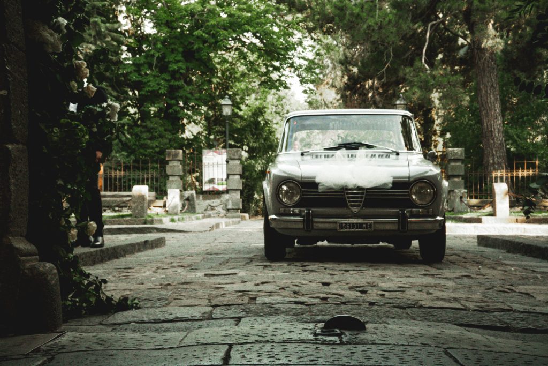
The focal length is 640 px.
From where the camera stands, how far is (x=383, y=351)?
2.87m

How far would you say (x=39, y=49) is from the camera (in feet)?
12.4

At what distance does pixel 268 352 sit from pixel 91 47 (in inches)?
829

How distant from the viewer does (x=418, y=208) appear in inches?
266

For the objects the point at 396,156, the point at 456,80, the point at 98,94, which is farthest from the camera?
the point at 456,80

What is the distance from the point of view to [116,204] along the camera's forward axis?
2181 cm

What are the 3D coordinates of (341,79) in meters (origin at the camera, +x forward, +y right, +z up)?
(34.25, 3.61, 5.53)

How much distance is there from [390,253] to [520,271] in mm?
2260

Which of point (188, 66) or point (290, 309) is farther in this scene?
point (188, 66)

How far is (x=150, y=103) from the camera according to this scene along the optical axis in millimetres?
26828

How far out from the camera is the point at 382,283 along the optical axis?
544 centimetres

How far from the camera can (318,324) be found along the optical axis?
3.58m

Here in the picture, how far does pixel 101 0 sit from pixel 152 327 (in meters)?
23.0

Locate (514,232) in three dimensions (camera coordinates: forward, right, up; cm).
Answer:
(1378, 515, -106)

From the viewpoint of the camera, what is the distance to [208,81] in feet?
94.2

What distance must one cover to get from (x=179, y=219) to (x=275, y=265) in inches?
443

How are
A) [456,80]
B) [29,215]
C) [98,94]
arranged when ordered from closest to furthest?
[29,215] < [98,94] < [456,80]

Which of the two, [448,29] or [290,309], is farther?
[448,29]

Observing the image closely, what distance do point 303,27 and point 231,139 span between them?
6.38m

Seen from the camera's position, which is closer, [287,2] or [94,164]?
[94,164]

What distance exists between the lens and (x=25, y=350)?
3021 mm

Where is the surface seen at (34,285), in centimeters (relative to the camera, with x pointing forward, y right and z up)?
(349, -130, -56)

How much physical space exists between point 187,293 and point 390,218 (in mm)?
2647
